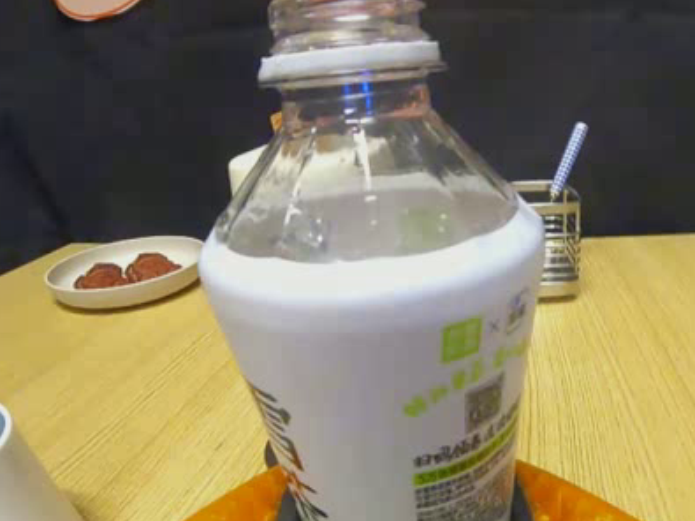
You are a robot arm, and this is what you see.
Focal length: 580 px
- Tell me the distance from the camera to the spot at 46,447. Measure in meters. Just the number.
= 0.322
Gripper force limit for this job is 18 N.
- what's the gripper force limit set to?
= It's set to 18 N.
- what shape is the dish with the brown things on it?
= It's a shallow oval.
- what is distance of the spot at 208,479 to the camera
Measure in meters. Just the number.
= 0.290
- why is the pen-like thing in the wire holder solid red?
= It isn't solid red, it has a blue and white pattern.
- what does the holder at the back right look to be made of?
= It looks like shiny metal wire.
